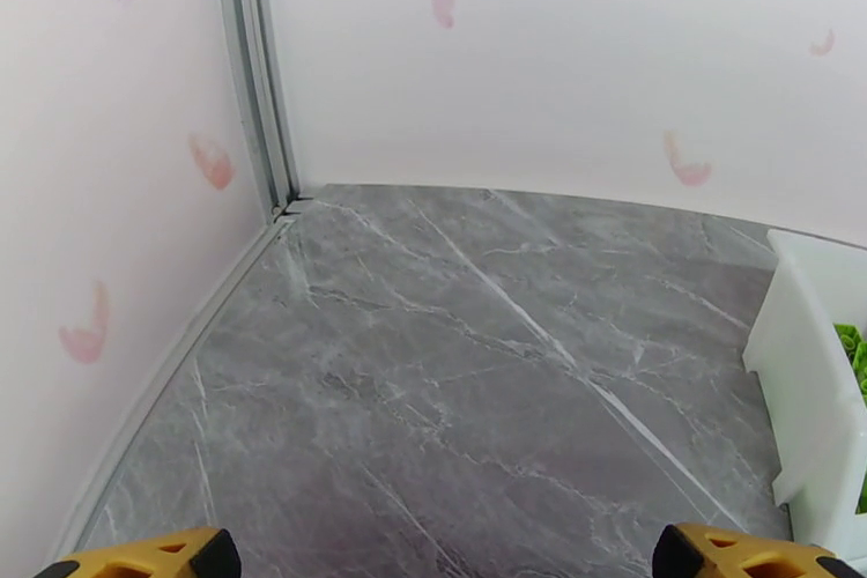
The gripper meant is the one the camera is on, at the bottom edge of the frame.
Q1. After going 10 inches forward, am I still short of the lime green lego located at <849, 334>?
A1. Nope.

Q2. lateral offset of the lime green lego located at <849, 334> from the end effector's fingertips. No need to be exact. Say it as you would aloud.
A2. Ten inches to the right.

